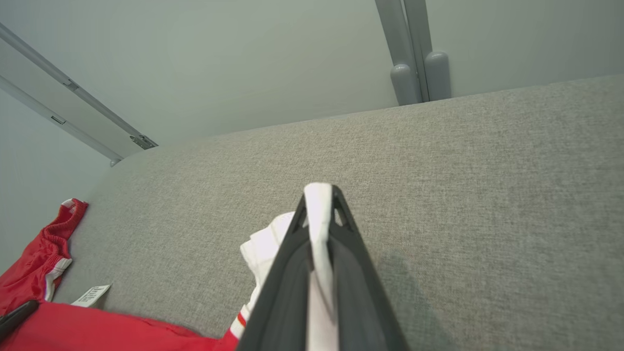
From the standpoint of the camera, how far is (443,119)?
0.659 feet

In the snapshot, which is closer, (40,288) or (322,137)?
(322,137)

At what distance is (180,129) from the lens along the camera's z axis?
0.769 m

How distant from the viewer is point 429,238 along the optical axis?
0.145 m

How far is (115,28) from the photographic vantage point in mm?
514

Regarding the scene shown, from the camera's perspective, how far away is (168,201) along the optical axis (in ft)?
0.971

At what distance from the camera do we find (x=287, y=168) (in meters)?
0.238

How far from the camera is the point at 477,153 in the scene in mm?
168

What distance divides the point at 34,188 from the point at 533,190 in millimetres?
970

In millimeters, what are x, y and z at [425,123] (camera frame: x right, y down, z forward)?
(92, -42, 207)

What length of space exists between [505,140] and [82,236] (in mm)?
500

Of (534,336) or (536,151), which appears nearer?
(534,336)

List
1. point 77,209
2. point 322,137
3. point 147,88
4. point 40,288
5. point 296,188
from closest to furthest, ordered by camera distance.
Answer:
1. point 296,188
2. point 322,137
3. point 40,288
4. point 77,209
5. point 147,88

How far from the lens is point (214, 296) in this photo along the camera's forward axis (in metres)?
0.186

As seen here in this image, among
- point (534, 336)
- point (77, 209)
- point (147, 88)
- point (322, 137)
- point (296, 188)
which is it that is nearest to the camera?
point (534, 336)

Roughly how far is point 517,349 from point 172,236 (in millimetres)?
267

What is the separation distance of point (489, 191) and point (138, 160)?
49.0 cm

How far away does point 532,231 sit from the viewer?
12.6 centimetres

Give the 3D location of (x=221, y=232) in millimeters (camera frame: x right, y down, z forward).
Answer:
(-79, 49, 223)

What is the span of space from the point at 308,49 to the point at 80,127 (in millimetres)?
721

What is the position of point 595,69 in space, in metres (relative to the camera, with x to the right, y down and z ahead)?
(0.438, -0.164, 0.369)

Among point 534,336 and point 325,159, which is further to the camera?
point 325,159

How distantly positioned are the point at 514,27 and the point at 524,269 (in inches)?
15.67
